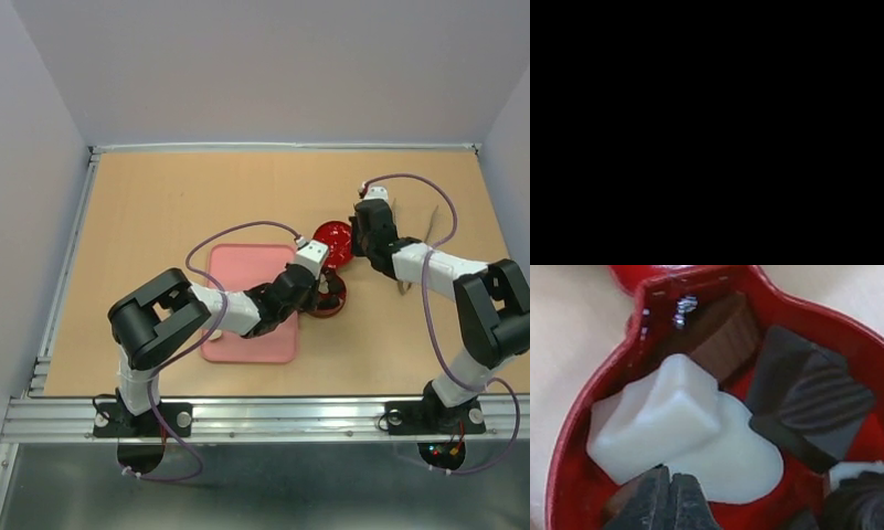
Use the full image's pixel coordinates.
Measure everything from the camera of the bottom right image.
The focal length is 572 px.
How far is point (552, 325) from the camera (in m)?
0.175
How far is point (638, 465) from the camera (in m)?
0.148
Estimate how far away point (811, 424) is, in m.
0.147
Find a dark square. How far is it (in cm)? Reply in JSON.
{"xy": [807, 404], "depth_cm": 14.8}
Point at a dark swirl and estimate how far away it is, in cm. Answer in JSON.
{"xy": [875, 520], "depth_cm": 14.5}
